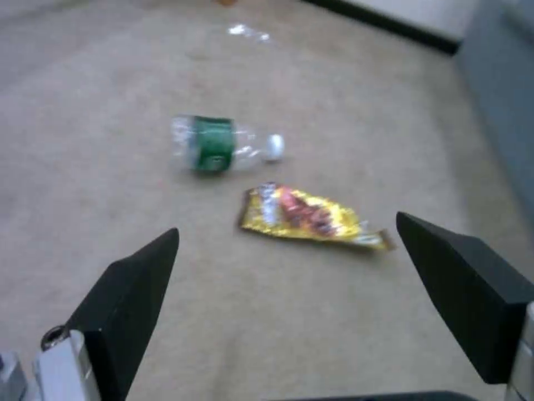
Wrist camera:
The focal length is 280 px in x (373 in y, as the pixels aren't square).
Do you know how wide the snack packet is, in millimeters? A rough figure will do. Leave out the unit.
60
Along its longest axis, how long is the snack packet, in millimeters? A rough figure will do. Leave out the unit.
204
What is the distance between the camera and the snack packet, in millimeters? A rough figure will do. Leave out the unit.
379
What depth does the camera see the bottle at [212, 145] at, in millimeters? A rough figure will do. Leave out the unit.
377
